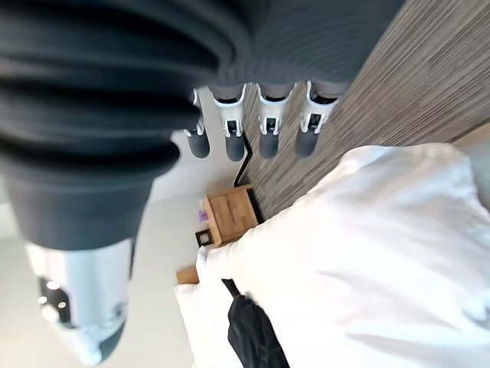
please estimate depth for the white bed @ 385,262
10.7 inches
